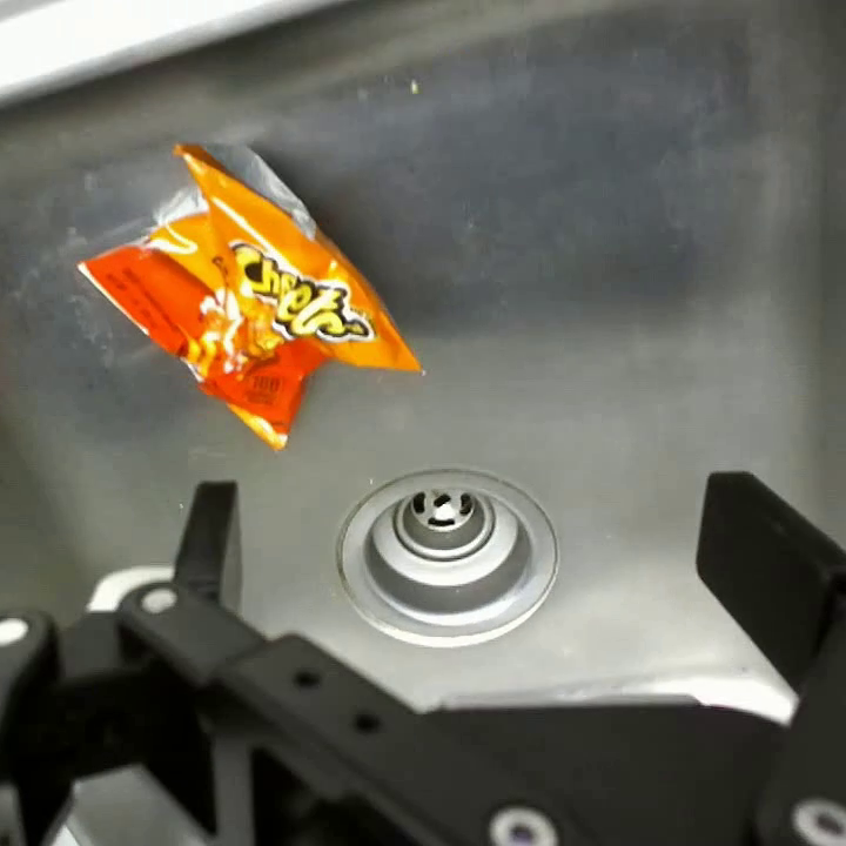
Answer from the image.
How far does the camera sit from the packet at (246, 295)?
Roughly 35.0 cm.

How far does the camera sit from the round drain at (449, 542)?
Roughly 48.9 cm.

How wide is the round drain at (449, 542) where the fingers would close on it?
I'd estimate 11.4 cm.

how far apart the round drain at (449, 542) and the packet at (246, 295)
Estimated: 21.3 cm.

